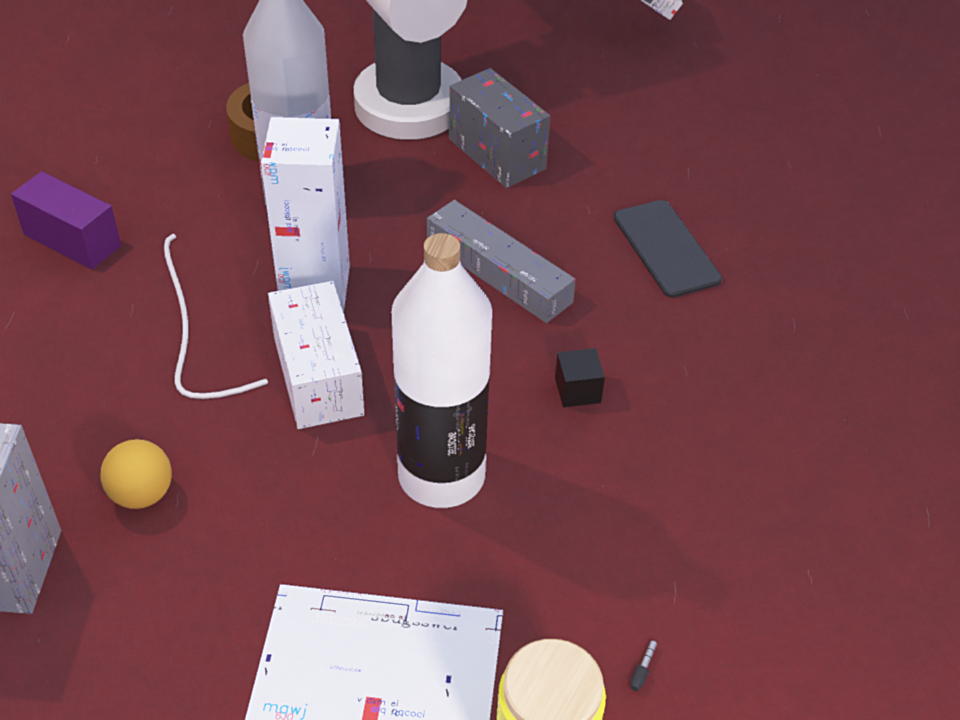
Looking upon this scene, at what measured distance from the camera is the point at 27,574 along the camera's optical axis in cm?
117.1

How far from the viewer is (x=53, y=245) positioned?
1506 millimetres

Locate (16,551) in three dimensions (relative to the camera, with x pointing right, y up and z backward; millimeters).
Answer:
(-408, -169, -1141)

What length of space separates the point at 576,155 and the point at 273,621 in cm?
75.0

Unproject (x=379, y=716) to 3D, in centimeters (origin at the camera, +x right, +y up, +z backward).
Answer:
(-8.8, -31.1, -113.0)

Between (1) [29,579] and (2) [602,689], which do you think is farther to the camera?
(1) [29,579]

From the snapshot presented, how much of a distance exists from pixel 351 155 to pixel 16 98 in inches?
18.08

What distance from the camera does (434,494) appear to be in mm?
1265

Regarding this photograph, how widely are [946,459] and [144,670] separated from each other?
2.686 ft

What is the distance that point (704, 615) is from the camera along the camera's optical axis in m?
1.205

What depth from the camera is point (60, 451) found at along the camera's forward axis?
1.317 m

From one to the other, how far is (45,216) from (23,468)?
1.401 ft

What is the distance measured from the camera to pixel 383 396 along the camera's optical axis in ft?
4.513

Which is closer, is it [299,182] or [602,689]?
[602,689]

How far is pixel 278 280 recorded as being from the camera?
1.422 metres

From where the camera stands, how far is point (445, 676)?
45.56 inches

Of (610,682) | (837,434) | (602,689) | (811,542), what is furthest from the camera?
(837,434)
